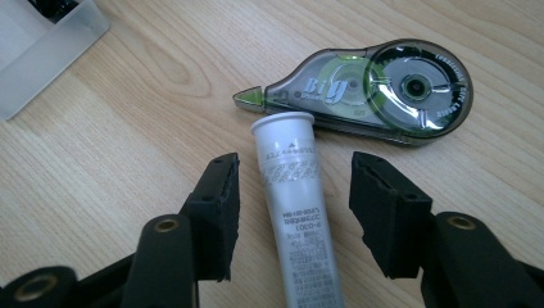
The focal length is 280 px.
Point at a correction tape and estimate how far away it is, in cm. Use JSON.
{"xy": [386, 91], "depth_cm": 12.1}
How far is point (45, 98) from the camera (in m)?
0.136
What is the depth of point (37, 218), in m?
0.122
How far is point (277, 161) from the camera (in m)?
0.104
